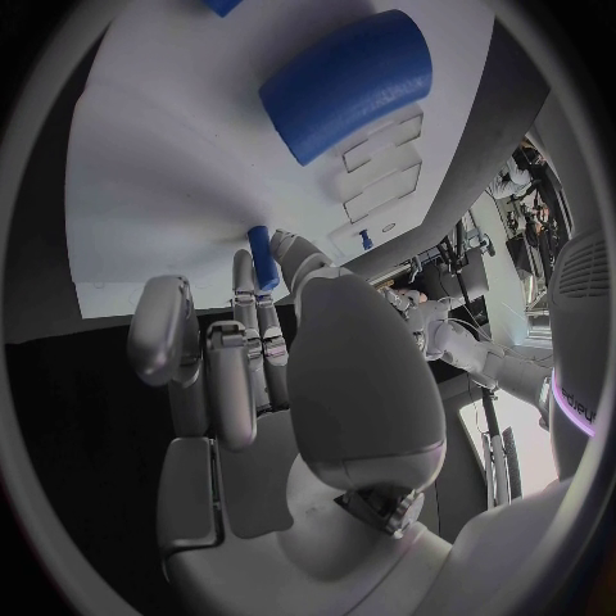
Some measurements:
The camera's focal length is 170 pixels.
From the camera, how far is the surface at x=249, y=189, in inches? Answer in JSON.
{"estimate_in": 3.9}
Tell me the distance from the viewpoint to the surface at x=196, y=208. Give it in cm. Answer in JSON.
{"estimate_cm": 9.1}
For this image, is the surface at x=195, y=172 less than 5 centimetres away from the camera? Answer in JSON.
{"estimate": false}
